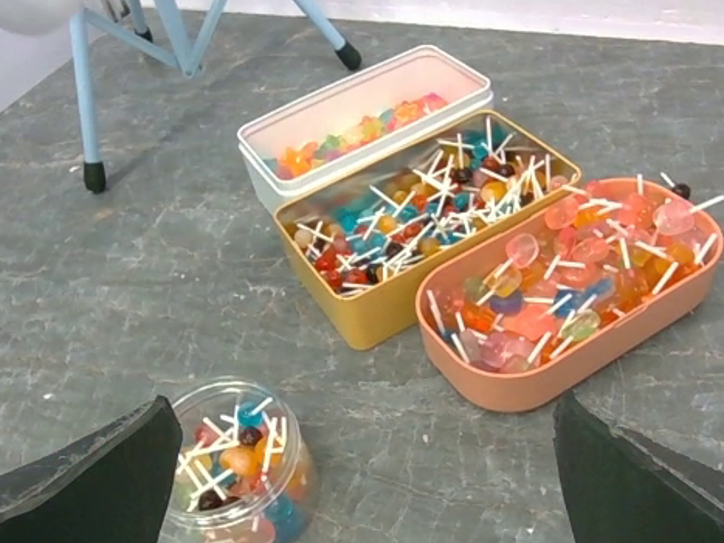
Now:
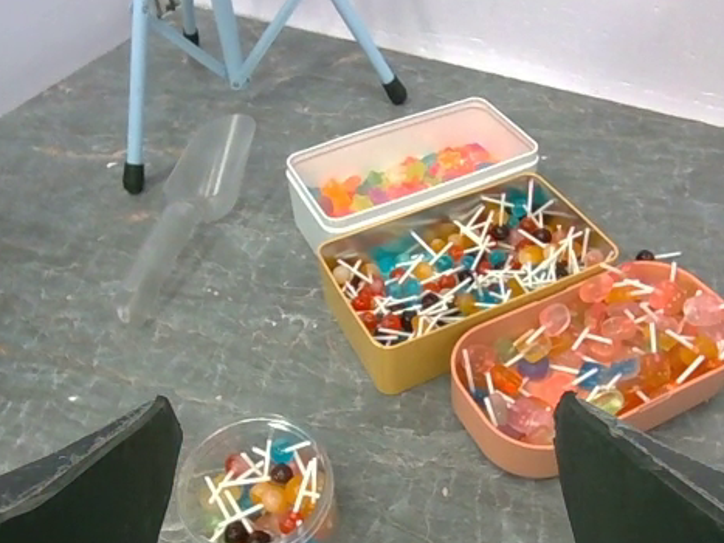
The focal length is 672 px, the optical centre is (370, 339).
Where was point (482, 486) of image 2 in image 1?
[463, 427]
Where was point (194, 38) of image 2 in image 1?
[147, 35]
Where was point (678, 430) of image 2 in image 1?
[663, 346]
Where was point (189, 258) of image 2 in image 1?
[155, 246]
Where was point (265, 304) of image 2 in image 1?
[232, 280]
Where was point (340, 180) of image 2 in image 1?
[297, 148]
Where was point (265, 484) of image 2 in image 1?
[234, 449]
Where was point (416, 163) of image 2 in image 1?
[373, 121]
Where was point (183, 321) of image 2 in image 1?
[152, 307]
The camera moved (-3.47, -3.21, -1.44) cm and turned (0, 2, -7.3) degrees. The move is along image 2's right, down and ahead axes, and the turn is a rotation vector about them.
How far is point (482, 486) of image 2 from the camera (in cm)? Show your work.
Same point in image 1: (463, 427)
Lens distortion: small
Without the rotation = (463, 427) rotated by (0, -2, 7.3) degrees = (427, 436)
Shift in x = 427 - 482 = -55 px
Pixels from centre = 427 - 370 = 57 px
Depth = (focal length × move right - pixels from centre × move ahead) / shift = (672 × (-3.47) - 57 × (-1.44)) / (-55) = (-2331.84 - (-82.08)) / (-55) = -2249.76 / (-55) = 40.9 cm
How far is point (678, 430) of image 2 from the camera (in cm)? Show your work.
Same point in image 1: (663, 346)
Lens distortion: small
Without the rotation = (663, 346) rotated by (0, -2, 7.3) degrees = (632, 381)
Shift in y = 381 - 430 = -49 px
Pixels from centre = 381 - 339 = 42 px
Depth = (focal length × move down - pixels from centre × move ahead) / shift = (672 × (-3.21) - 42 × (-1.44)) / (-49) = (-2157.12 - (-60.48)) / (-49) = -2096.64 / (-49) = 42.8 cm
